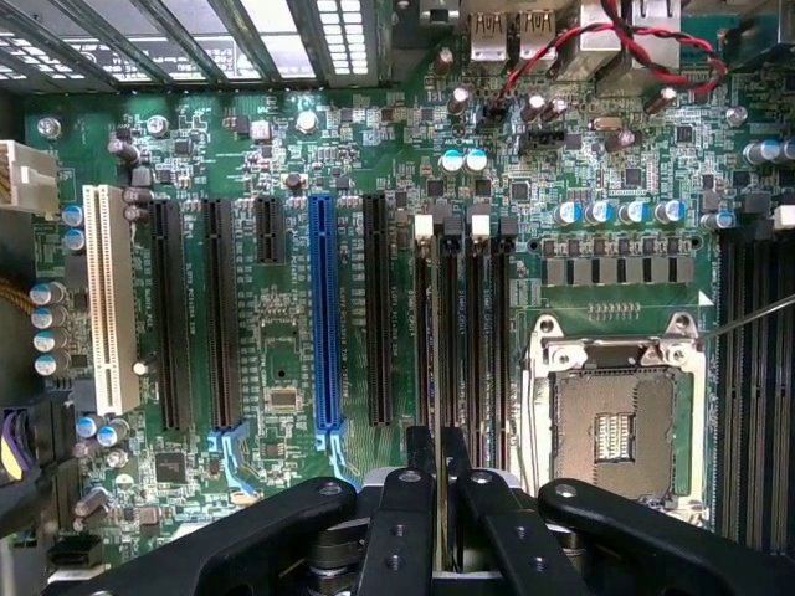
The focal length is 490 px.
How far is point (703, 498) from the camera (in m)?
0.204
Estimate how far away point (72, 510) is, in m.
0.192
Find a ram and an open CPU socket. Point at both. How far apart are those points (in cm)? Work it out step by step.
Ram: pixel (436, 373), depth ≈ 19.3 cm
Open CPU socket: pixel (615, 427), depth ≈ 20.1 cm
Offset in the image plane ≈ 7.8 cm
Depth offset = 20.1 − 19.3 = 0.8 cm
Straight-line distance = √(offset in the image plane² + depth offset²) = √(7.8² + 0.8²) = 7.8 cm
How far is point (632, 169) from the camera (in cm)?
19.4
